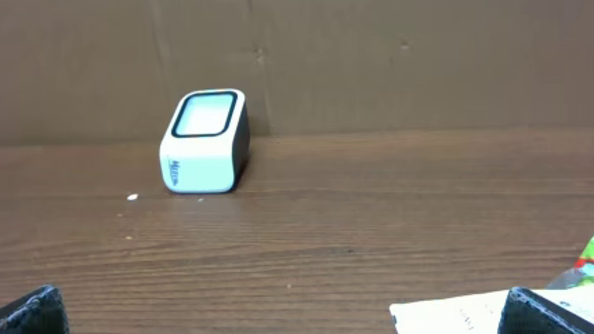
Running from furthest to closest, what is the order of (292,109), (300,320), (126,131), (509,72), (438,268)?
1. (126,131)
2. (292,109)
3. (509,72)
4. (438,268)
5. (300,320)

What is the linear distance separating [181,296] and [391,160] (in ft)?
0.967

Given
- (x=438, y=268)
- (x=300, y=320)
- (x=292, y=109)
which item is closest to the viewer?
(x=300, y=320)

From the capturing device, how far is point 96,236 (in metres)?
0.470

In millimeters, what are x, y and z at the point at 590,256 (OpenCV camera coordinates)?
(217, 66, 341)

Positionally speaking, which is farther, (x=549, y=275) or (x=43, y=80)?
(x=43, y=80)

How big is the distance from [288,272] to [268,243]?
0.047 meters

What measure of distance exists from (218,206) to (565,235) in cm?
33.5

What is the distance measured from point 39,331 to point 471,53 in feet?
1.958

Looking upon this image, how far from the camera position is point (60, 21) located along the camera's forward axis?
65.6 cm

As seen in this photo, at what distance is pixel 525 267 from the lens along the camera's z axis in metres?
0.363

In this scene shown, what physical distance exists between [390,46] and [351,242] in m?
0.302

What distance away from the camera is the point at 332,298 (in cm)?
35.7

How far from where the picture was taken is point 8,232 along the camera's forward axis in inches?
19.65

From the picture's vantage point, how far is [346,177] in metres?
0.526

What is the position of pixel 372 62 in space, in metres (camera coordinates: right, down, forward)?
(0.102, -0.142, 0.610)

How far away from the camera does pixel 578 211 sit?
418 mm

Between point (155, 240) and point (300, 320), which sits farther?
point (155, 240)

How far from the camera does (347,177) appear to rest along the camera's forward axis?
525mm

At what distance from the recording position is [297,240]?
1.403ft

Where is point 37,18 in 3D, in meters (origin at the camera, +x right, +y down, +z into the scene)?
(-0.397, -0.228, 0.659)

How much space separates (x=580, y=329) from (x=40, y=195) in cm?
62.6
